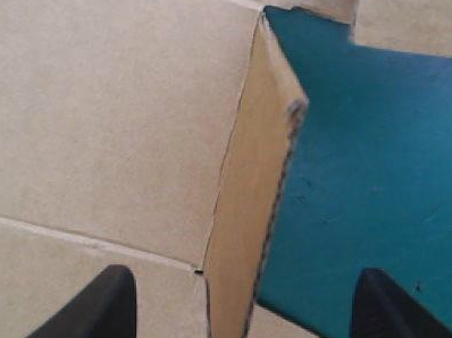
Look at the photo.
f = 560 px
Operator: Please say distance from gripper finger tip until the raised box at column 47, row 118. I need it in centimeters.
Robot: 11.4
